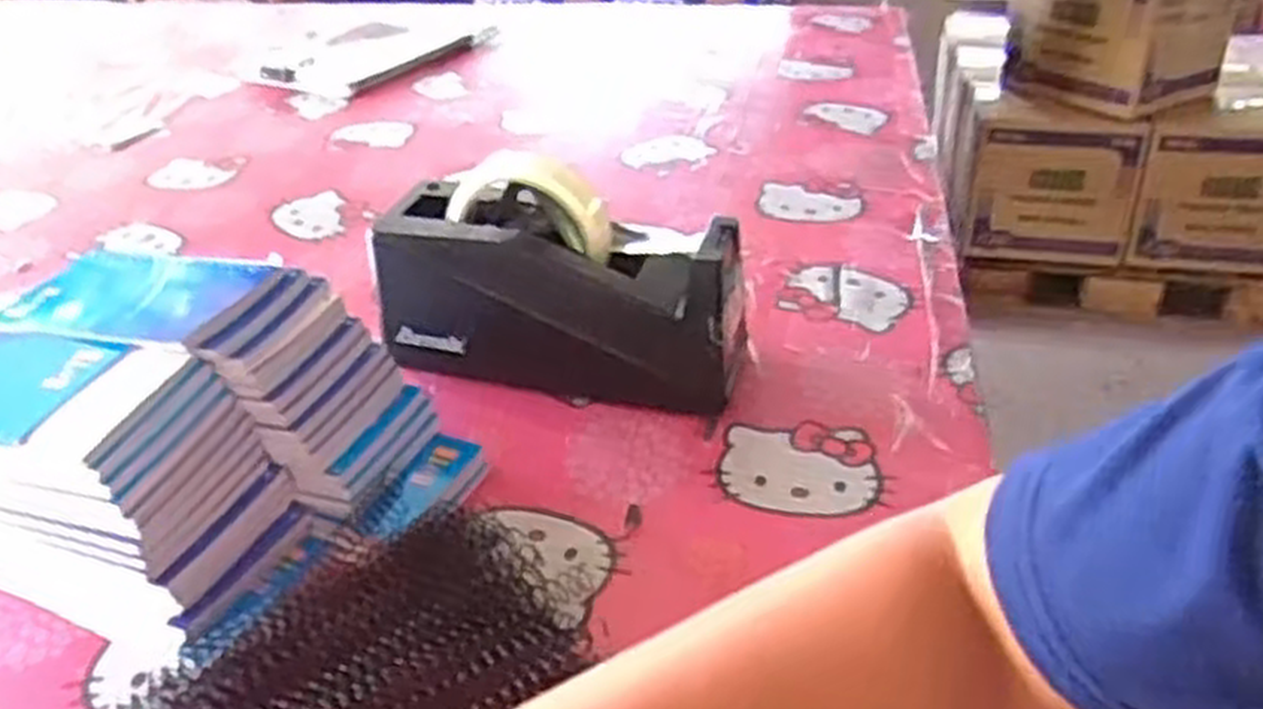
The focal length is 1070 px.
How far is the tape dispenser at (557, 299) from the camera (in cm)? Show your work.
Opposite edges: (369, 243), (745, 314)
Real span ≈ 21.5 cm
Apparent span = sqrt((745 - 369)^2 + (314 - 243)^2) = 383 px
Depth = focal length * real span / apparent span = 1070 * 21.5 / 383 = 60.1 cm
